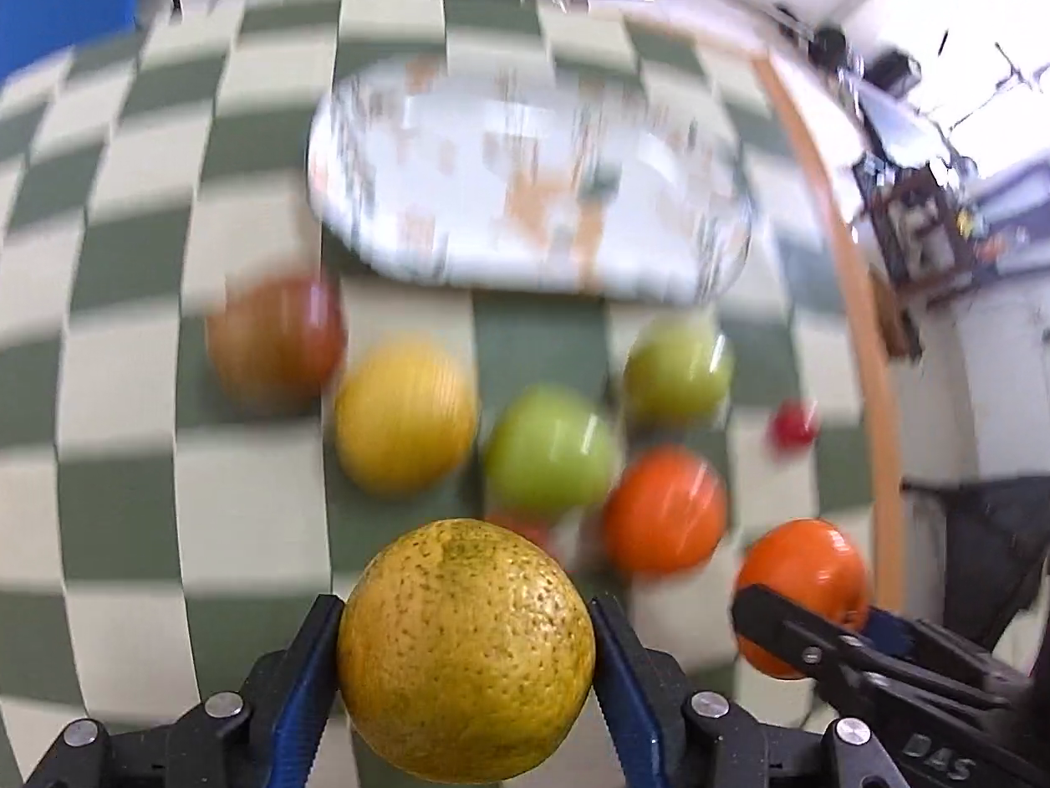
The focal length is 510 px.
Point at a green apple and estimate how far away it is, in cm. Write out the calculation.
Position in the image: (548, 448)
Opposite edges: (495, 426), (608, 490)
Apparent size = √((608 - 495)² + (490 - 426)²) = 130 px
True size ≈ 6.0 cm
Distance = focal length × true size / apparent size = 510 × 6.0 / 130 = 23.5 cm
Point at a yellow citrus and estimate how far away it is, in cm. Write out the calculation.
Position in the image: (407, 411)
Opposite edges: (363, 356), (444, 477)
Apparent size = √((444 - 363)² + (477 - 356)²) = 146 px
True size ≈ 6.1 cm
Distance = focal length × true size / apparent size = 510 × 6.1 / 146 = 21.3 cm
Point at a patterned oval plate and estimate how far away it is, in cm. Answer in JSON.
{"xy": [526, 184], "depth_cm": 26.8}
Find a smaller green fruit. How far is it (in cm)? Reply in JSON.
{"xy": [679, 369], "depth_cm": 23.3}
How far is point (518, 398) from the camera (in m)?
0.265
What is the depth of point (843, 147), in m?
1.365
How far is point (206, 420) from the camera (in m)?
0.236
